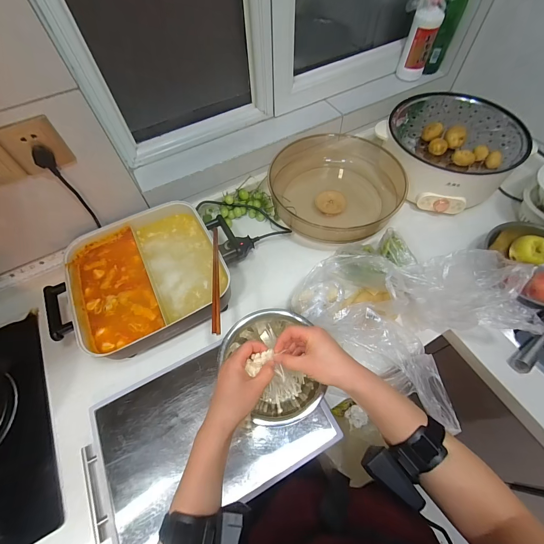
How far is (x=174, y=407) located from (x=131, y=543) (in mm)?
199

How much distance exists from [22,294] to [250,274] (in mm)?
547

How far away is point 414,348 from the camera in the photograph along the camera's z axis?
1.789 feet

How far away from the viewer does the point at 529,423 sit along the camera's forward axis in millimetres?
549

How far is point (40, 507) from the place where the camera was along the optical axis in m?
0.572

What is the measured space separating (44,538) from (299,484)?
17.01 inches

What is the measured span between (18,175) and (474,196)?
1.062 meters

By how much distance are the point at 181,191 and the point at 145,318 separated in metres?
0.413

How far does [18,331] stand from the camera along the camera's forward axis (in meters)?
0.620

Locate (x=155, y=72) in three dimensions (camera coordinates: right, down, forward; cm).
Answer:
(-25.4, -43.3, 61.0)

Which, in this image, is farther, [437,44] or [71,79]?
[437,44]

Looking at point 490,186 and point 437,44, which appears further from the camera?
point 437,44

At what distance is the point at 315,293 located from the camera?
1.963ft

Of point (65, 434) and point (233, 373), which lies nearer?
point (233, 373)

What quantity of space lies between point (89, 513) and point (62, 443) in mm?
136

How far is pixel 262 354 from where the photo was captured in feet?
1.353

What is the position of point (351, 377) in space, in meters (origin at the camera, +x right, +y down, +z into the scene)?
(0.103, 0.136, 0.363)

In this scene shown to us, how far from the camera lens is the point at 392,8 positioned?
0.839m

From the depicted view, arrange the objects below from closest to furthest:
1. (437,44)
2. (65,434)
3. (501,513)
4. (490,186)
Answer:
(501,513) < (65,434) < (490,186) < (437,44)

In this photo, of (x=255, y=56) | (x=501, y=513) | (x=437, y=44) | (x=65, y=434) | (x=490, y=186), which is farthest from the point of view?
(x=437, y=44)

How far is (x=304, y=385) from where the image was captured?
54.8cm

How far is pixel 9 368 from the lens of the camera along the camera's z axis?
0.584 m

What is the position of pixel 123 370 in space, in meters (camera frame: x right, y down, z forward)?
(-0.324, 0.214, 0.613)
